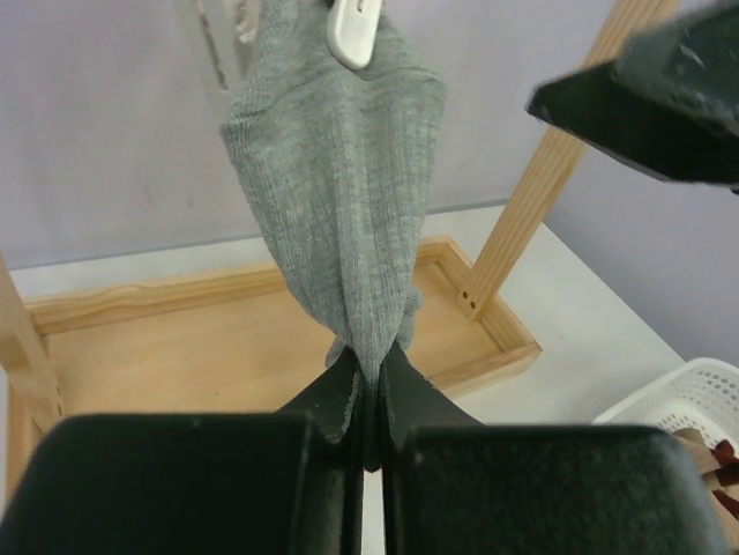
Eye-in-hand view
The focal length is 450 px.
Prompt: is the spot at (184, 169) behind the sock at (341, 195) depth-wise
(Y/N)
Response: Y

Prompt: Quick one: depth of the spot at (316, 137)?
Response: 11.3 cm from the camera.

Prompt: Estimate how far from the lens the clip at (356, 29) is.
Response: Estimated at 11.7 cm.

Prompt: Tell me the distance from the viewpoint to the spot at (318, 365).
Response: Close to 54.8 cm.

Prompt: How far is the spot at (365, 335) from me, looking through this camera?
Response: That's 11.2 cm.

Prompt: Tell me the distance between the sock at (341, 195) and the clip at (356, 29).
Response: Estimated: 4.5 cm.

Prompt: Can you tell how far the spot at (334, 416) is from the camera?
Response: The spot at (334, 416) sits about 7.9 cm away.

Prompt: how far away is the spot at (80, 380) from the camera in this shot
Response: Roughly 46.2 cm from the viewpoint.

